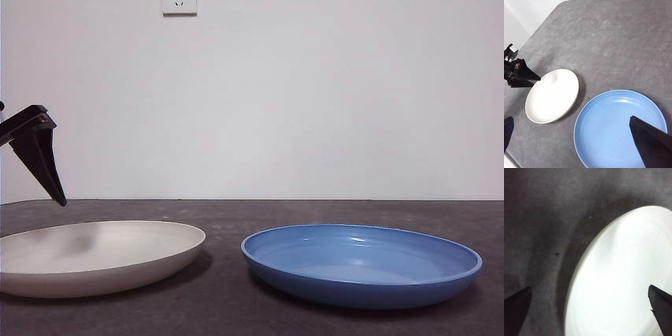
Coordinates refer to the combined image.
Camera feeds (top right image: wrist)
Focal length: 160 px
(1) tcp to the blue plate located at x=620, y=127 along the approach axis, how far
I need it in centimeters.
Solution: 19.3
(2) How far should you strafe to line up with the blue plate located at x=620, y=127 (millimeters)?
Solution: 111 to the right
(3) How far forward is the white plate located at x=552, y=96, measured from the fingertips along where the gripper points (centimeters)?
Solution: 36.5
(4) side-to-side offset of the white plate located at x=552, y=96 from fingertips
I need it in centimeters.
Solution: 6.4 to the left
